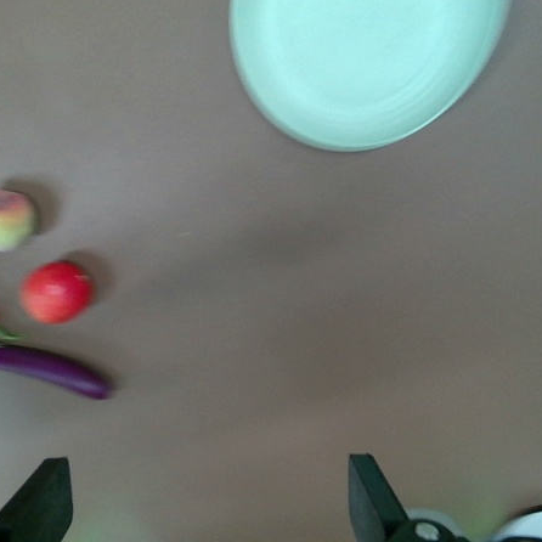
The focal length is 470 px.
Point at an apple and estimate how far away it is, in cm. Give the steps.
Position in the image: (57, 293)
Opposite edges: (24, 308), (88, 276)
Span in pixels = √((88 − 24)² + (308 − 276)²) = 72 px
Real span ≈ 8.7 cm
Distance = focal length × real span ÷ span in pixels = 470 × 8.7 ÷ 72 = 56.8 cm
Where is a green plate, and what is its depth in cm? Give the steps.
Position in the image: (366, 65)
Opposite edges: (238, 74), (479, 74)
Span in pixels = 479 − 238 = 241 px
Real span ≈ 21.2 cm
Distance = focal length × real span ÷ span in pixels = 470 × 21.2 ÷ 241 = 41.3 cm
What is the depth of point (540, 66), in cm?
40.4
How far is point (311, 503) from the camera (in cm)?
68.3
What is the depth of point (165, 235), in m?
0.558
